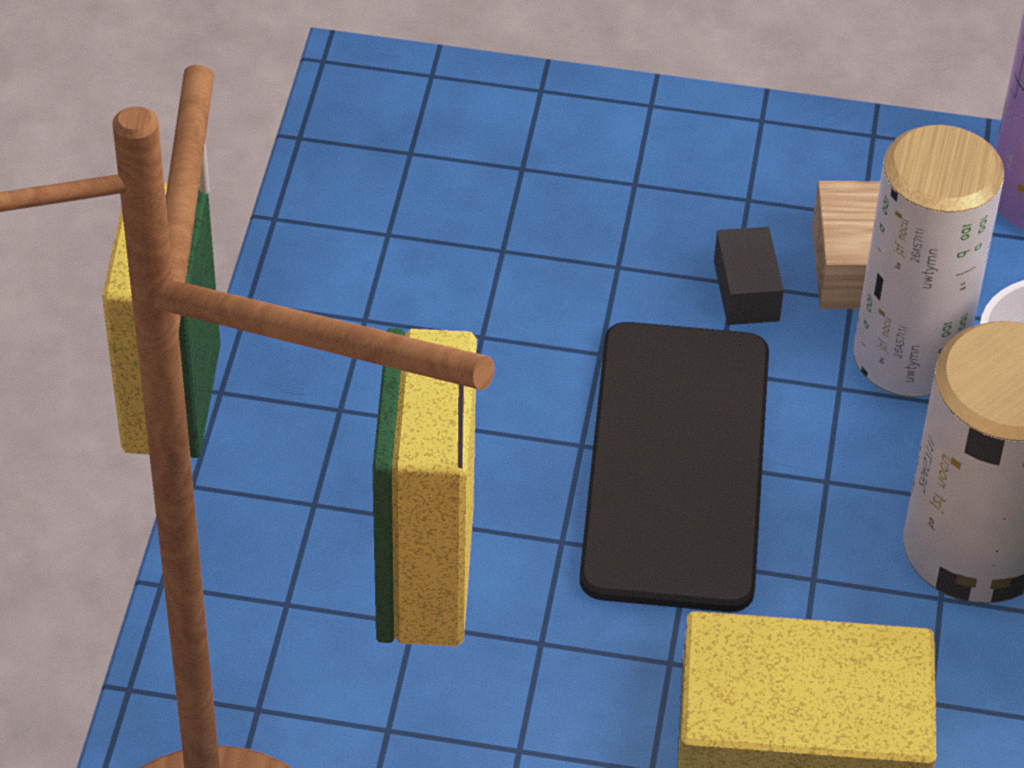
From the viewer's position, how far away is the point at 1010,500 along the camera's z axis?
4.213ft

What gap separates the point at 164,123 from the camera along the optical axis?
279.8 cm

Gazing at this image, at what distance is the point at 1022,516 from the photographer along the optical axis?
1294 mm

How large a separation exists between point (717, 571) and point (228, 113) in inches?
60.74

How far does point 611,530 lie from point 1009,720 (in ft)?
0.638

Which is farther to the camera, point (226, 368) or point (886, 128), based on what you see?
point (886, 128)

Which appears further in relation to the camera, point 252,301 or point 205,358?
point 205,358

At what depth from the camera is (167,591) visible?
1.097 meters

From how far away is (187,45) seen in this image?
2.866m

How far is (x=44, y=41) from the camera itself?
2865mm

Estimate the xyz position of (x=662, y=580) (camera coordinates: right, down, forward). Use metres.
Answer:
(0.067, 0.087, 1.340)

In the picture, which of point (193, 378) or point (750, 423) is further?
point (750, 423)

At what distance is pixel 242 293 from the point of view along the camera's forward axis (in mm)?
1456

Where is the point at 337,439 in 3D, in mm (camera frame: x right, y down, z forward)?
(-81, 26, 1399)

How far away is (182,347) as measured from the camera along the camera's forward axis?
42.70 inches

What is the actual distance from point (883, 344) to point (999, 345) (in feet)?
0.399

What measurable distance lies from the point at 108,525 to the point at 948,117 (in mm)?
1128
